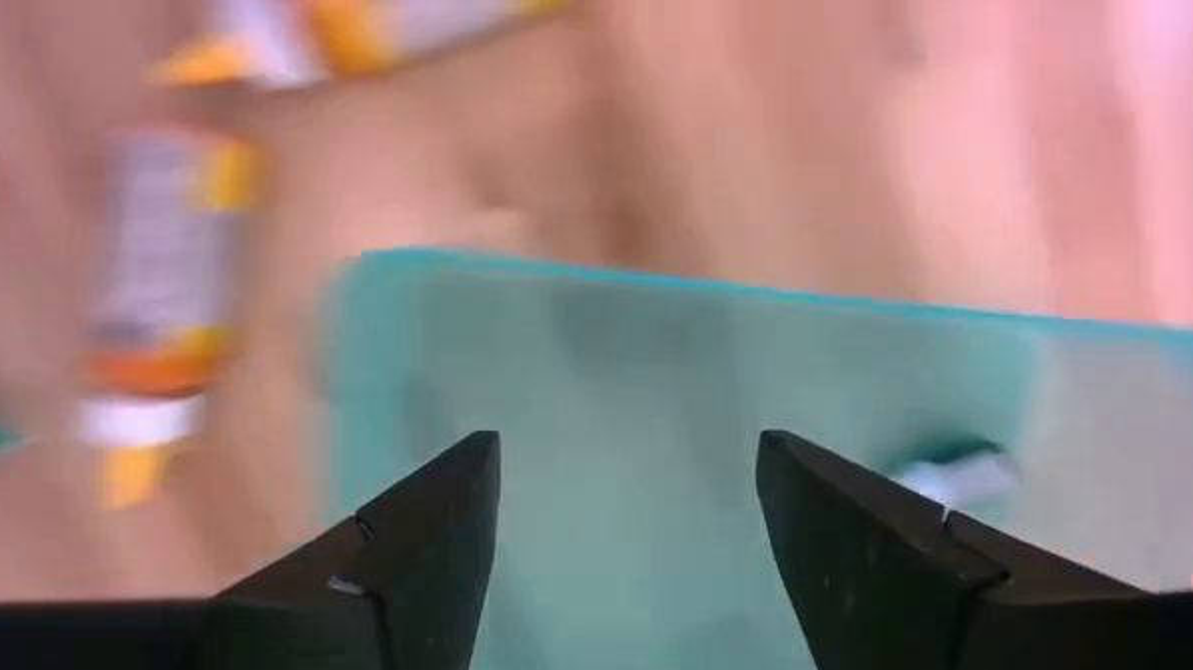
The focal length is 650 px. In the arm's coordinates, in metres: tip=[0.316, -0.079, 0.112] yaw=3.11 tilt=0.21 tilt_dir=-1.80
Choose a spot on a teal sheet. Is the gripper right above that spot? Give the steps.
Teal sheet: at (627, 371)
Spot straight below the gripper: (595, 356)
Error right in the image ≈ 0.011 m
Error up in the image ≈ -0.006 m
Image right, in the arm's axes = (cos(yaw), sin(yaw)) = (cos(3.11), sin(3.11)) = (-1.000, 0.032)
Image up, in the arm's axes = (-sin(yaw), cos(yaw)) = (-0.032, -1.000)
Move = error right × image right + error up × image up = 0.011 × (-1.000, 0.032) + (-0.006) × (-0.032, -1.000) = (-0.011, 0.006) m
Goal = tip + move = (0.316, -0.079) + (-0.011, 0.006) = (0.305, -0.073) m
Length of the move = √((-0.011)² + 0.006²) = 0.013 m
Lined up (within 0.02 m)? 0.013 < 0.02, so yes
